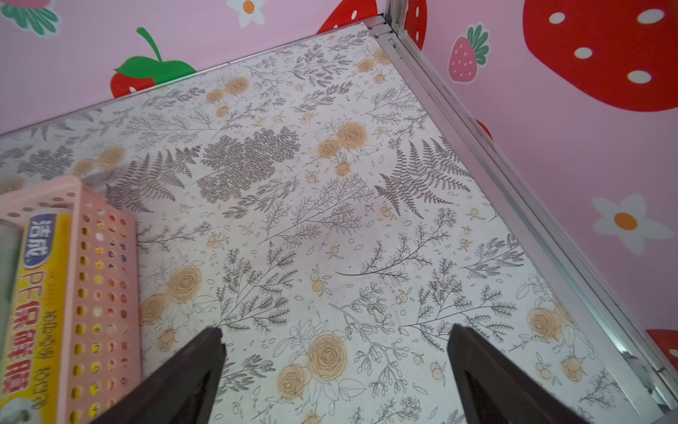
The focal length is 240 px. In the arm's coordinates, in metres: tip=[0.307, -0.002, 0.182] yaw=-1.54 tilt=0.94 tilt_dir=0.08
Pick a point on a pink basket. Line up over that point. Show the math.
Pink basket: at (100, 373)
Spot straight below the gripper: (346, 342)
Offset right in the image ≈ -0.222 m
Offset up in the image ≈ -0.024 m
Image right, in the arm's axes = (cos(yaw), sin(yaw)) = (cos(-1.54), sin(-1.54)) = (0.031, -1.000)
Image up, in the arm's axes = (-sin(yaw), cos(yaw)) = (1.000, 0.031)
Move = offset right × image right + offset up × image up = -0.222 × (0.031, -1.000) + (-0.024) × (1.000, 0.031) = (-0.031, 0.221) m
New position = tip + move = (0.307, -0.002) + (-0.031, 0.221) = (0.276, 0.219) m
Distance to move = √((-0.031)² + 0.221²) = 0.223 m
Already lined up (within 0.02 m)? 0.223 ≥ 0.02, so no
